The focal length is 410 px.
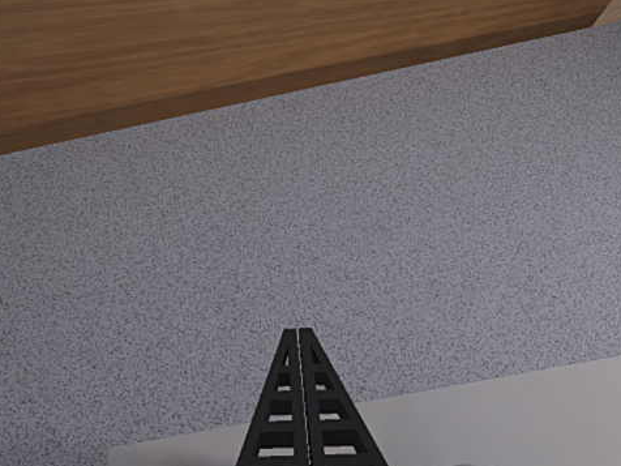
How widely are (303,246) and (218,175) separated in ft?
0.376

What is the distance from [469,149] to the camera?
51.9 centimetres

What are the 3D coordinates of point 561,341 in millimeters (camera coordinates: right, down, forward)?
(220, 96, 381)

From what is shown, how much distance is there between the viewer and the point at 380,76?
0.578m

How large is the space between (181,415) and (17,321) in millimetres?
141

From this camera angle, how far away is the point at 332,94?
1.745 feet

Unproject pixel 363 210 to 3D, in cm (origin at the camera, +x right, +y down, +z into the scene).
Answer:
(5.3, -2.2, 42.5)

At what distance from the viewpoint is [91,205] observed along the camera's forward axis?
1.186 ft

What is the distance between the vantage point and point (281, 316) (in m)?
0.337

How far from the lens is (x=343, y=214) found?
416 millimetres

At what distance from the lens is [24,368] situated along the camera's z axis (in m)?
0.273

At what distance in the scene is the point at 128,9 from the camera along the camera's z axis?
1.386 feet

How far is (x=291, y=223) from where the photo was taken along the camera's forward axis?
39.6 cm

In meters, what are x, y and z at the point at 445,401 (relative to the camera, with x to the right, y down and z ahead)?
(0.103, 0.129, 0.325)
